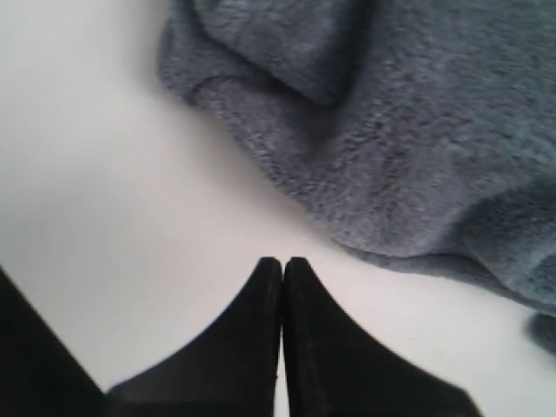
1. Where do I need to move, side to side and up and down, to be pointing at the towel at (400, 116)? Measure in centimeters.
3.8 centimeters to the right, 4.8 centimeters up
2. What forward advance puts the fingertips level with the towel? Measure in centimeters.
3.6 centimeters
